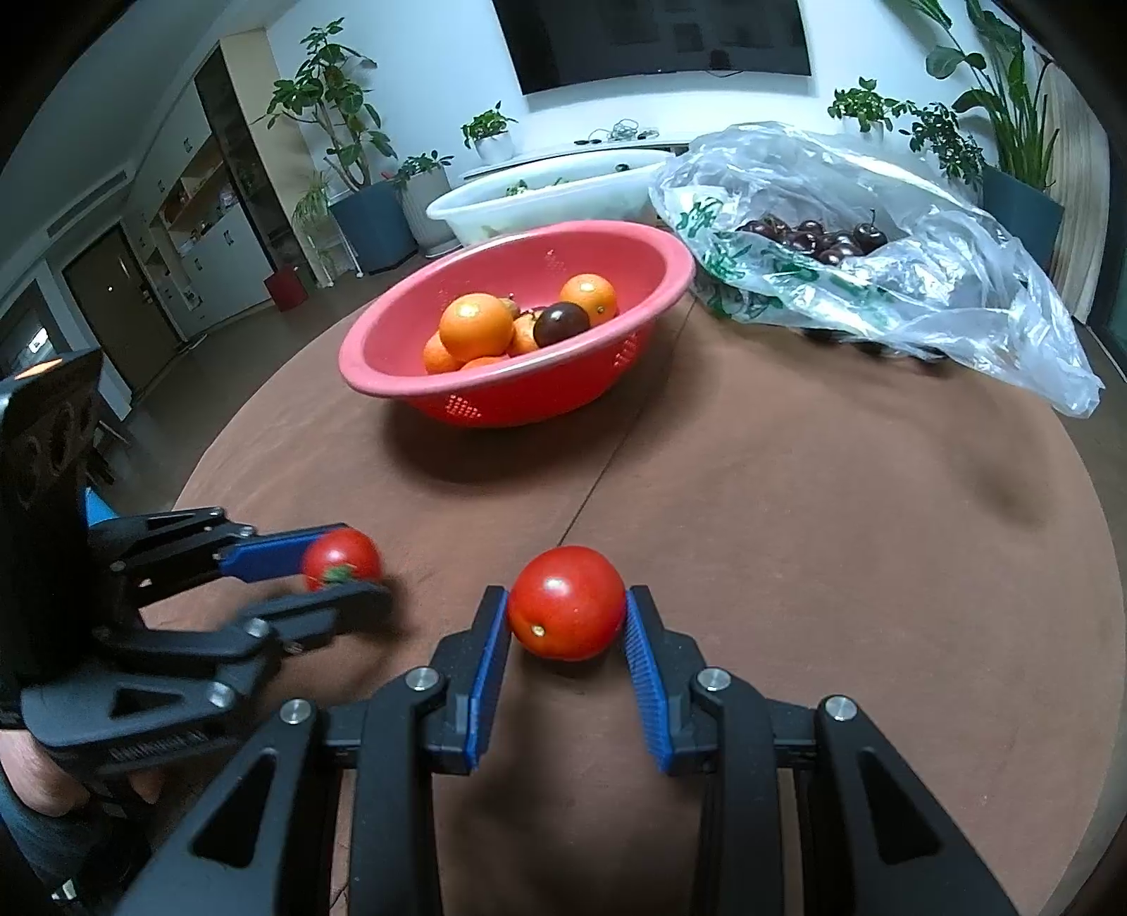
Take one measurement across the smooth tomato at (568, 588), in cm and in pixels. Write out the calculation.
Physical size ≈ 3.2 cm
Endpoints: (568, 545), (568, 662)
Size in the image = 662 - 545 = 117 px
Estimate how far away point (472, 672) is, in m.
0.076
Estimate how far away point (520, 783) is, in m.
0.111
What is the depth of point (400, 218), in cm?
197.0
